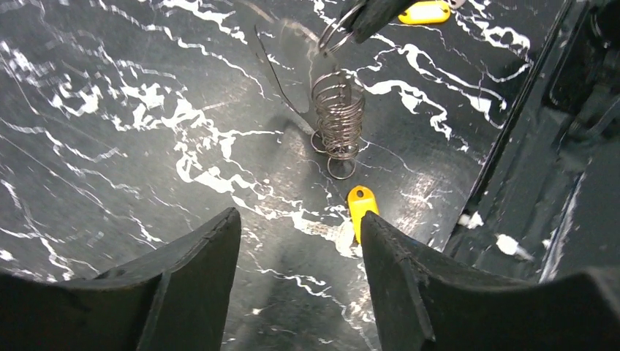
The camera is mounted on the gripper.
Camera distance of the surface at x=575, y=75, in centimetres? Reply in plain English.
It's roughly 27.6cm from the lens.
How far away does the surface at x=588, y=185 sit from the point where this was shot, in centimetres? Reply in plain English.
25.4cm or so.
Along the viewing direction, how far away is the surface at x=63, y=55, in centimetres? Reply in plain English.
The camera is 28.6cm from the surface at x=63, y=55.
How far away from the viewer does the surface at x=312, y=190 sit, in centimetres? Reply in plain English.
Approximately 25.3cm.
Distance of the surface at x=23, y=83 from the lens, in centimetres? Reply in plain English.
Approximately 27.9cm.
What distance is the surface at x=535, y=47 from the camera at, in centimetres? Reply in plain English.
29.0cm or so.
